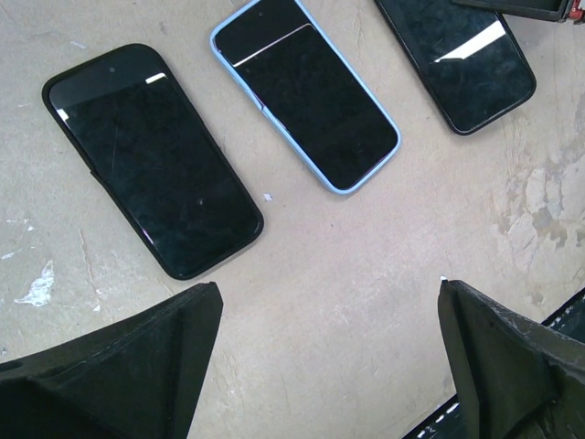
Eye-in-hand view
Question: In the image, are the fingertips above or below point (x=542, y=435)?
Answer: above

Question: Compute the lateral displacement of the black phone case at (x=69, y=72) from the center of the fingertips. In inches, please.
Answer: 6.6 in to the left

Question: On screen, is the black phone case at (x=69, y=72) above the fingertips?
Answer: yes

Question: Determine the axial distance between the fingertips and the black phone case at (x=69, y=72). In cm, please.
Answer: 15.0 cm

